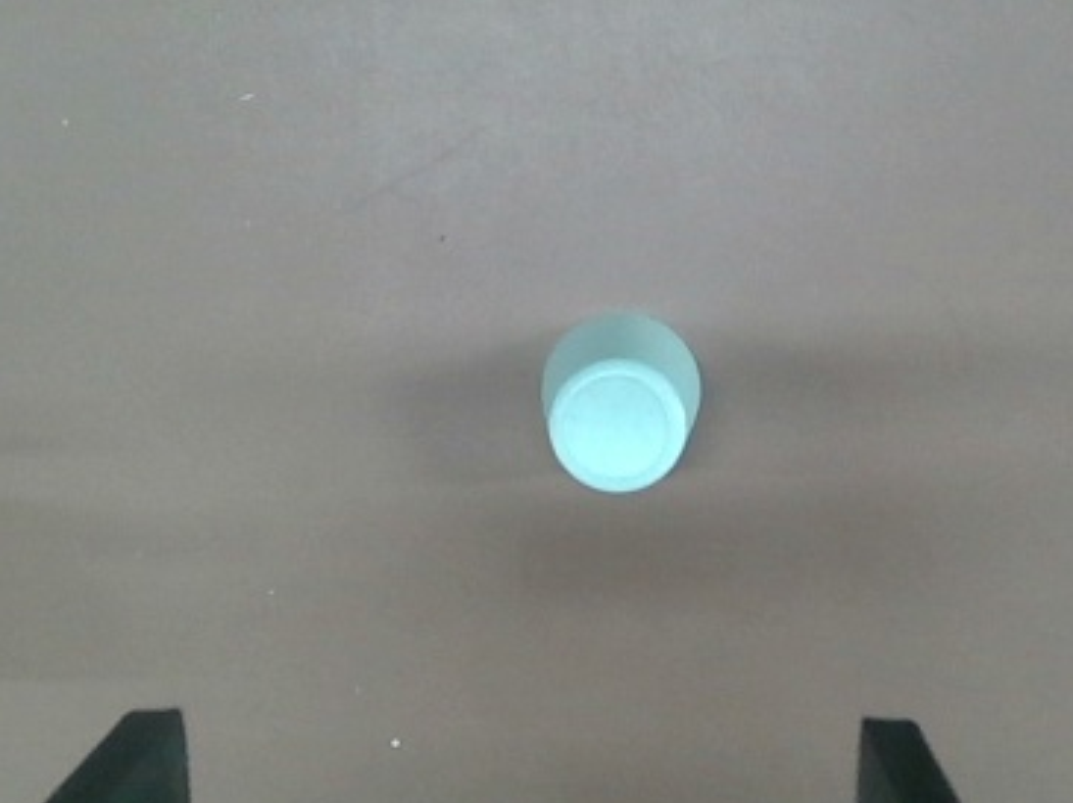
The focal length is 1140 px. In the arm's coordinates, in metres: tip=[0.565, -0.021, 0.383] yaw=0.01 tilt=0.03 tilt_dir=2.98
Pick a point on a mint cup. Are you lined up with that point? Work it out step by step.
Mint cup: at (624, 398)
Going straight down, the gripper lands at: (598, 402)
Offset right in the picture ≈ 0.011 m
Offset up in the picture ≈ 0.002 m
Picture right, in the arm's axes = (cos(yaw), sin(yaw)) = (cos(0.01), sin(0.01)) = (1.000, 0.010)
Picture up, in the arm's axes = (-sin(yaw), cos(yaw)) = (-0.010, 1.000)
Move = offset right × picture right + offset up × picture up = 0.011 × (1.000, 0.010) + 0.002 × (-0.010, 1.000) = (0.011, 0.002) m
Target = tip + move = (0.565, -0.021) + (0.011, 0.002) = (0.576, -0.019) m
Length of the move = √(0.011² + 0.002²) = 0.011 m
Lined up (within 0.02 m)? 0.011 < 0.02, so yes
